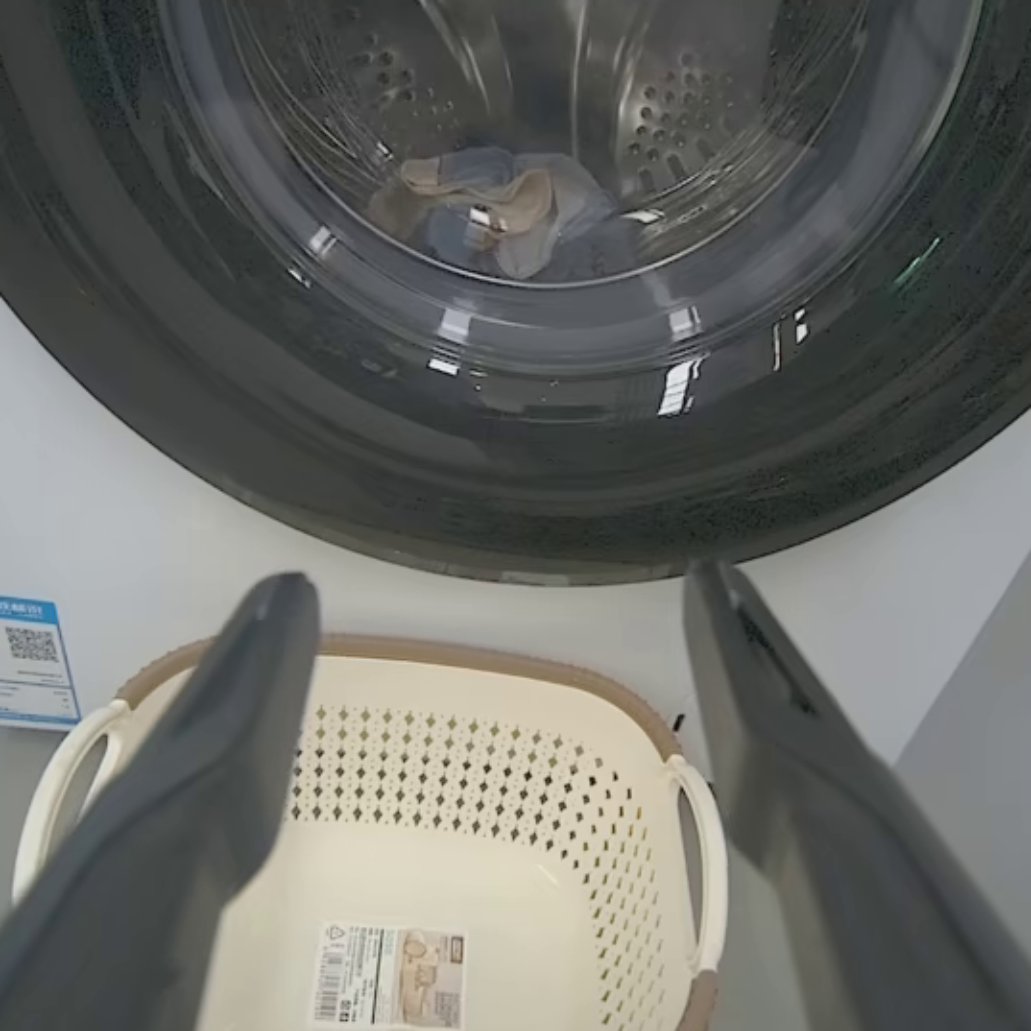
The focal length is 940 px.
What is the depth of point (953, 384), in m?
0.37
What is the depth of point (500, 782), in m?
0.53
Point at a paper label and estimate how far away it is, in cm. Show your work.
Position in the image: (388, 966)
Endpoints: (318, 973), (465, 983)
Span in pixels = sqrt((465 - 318)^2 + (983 - 973)^2) = 147 px
Actual span: about 7.5 cm
Depth = focal length * actual span / span in pixels = 940 * 7.5 / 147 = 48.0 cm
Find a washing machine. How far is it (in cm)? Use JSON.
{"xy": [294, 242], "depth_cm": 38.5}
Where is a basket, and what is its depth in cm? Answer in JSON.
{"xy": [482, 851], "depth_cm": 54.1}
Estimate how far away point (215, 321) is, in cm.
37.0
